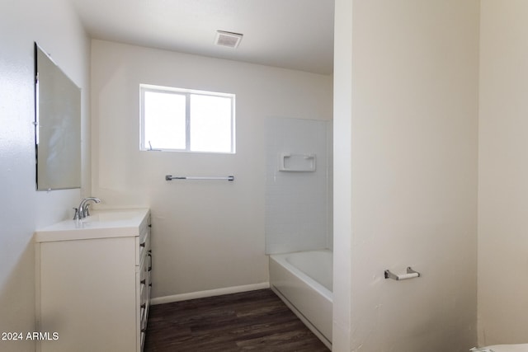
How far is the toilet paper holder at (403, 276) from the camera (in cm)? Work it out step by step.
Edge pixels: (384, 277), (419, 272)
Real size ≈ 18.9 cm
Size in pixels = √((419 − 384)² + (277 − 272)²) = 35 px
Focal length ≈ 260 px
Distance = focal length × real size / size in pixels = 260 × 18.9 / 35 = 140.4 cm
